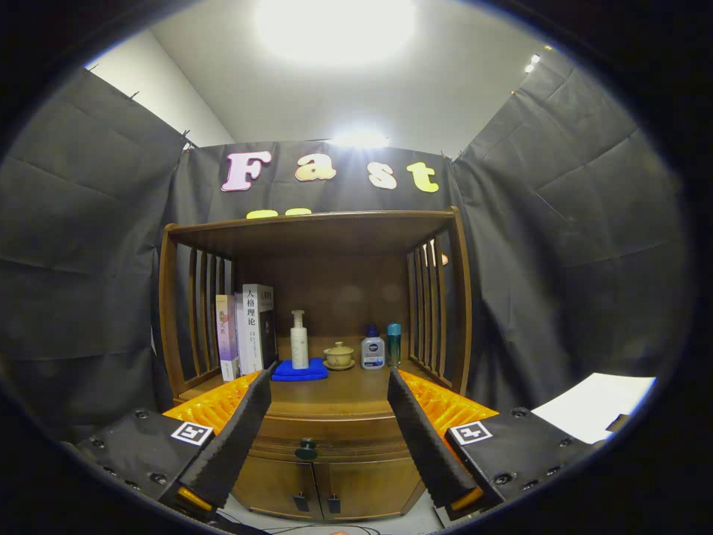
[request] Distance of the white pump bottle at pixel (299, 340) from the lens? Answer in millimetres. No need to be exact.
[reply] It's roughly 576 mm from the lens.
[request] Let me know the depth of the small lidded cup at pixel (339, 354). Answer in millimetres. No need to be exact.
[reply] It's 583 mm away.
[request] Depth of the small bottles at pixel (372, 351) from the viewer? Answer in millimetres. No need to be exact.
[reply] Depth: 597 mm.
